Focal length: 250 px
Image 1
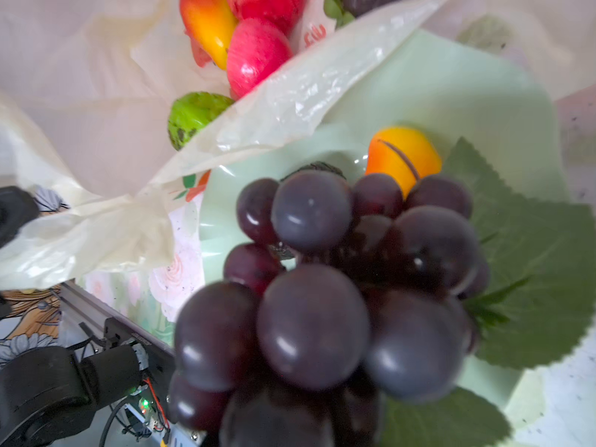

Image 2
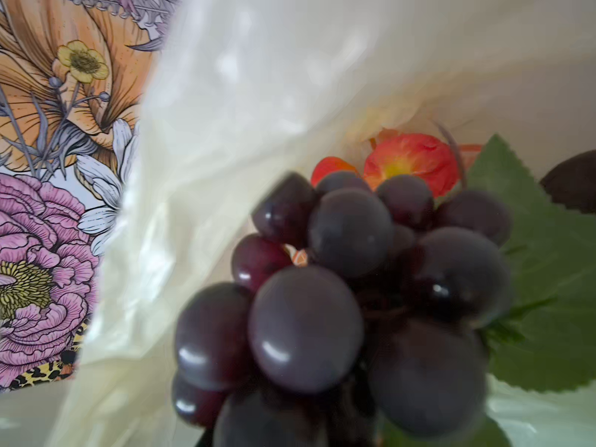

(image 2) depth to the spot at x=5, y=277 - 387 mm.
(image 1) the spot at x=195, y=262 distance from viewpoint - 301 mm.
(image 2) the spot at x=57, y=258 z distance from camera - 427 mm.
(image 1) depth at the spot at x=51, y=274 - 130 mm.
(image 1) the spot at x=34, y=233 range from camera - 132 mm.
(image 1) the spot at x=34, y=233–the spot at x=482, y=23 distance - 297 mm.
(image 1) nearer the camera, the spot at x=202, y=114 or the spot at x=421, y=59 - The spot at x=421, y=59.
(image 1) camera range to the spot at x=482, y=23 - 176 mm.
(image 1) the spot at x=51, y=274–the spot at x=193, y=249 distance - 174 mm.
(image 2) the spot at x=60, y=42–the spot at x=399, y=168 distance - 566 mm.
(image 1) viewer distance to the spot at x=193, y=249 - 304 mm.
